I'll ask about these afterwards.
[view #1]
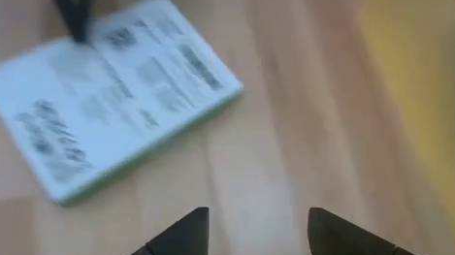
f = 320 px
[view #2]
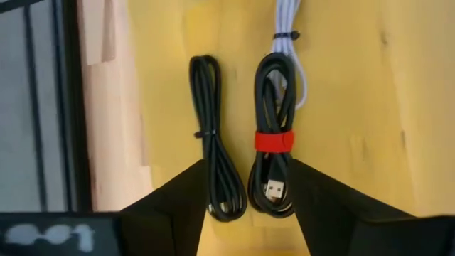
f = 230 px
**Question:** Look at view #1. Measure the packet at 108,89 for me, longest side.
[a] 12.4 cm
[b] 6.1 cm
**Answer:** a

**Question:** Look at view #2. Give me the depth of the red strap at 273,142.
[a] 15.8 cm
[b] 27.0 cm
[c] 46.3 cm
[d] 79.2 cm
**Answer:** a

